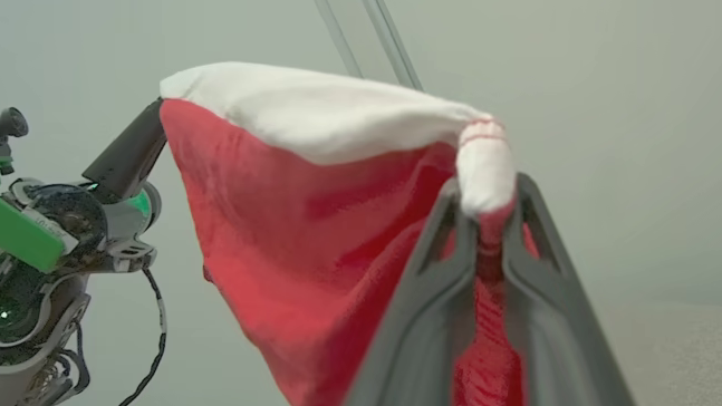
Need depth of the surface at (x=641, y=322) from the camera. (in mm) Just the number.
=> 533
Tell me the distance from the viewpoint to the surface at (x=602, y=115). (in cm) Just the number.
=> 84.3
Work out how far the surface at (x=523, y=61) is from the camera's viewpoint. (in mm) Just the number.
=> 927
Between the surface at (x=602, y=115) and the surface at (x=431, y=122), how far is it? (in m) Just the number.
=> 0.830
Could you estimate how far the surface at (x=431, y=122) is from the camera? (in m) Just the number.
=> 0.115
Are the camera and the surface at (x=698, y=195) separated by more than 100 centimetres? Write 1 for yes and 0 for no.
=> 0
